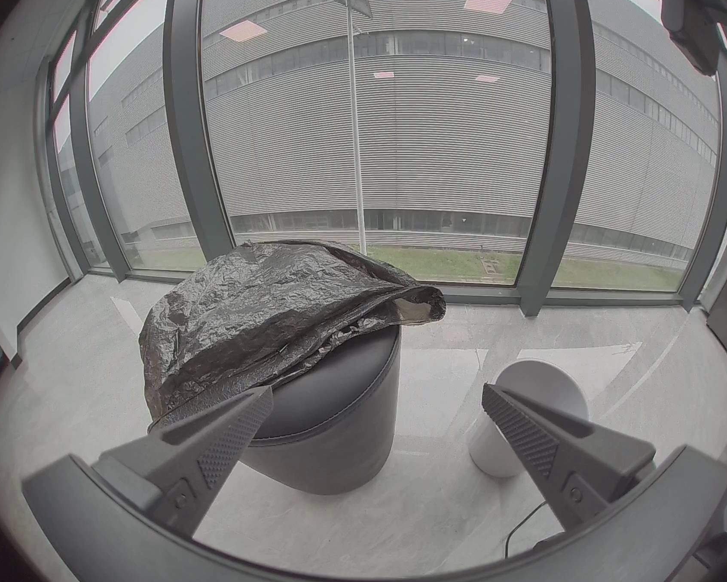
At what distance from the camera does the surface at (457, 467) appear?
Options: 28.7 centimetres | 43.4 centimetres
43.4 centimetres
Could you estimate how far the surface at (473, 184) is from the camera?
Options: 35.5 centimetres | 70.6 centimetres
70.6 centimetres
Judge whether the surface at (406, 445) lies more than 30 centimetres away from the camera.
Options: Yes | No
Yes
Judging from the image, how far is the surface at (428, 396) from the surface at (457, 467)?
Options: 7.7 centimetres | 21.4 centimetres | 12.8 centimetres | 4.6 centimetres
21.4 centimetres
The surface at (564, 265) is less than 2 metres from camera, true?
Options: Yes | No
Yes
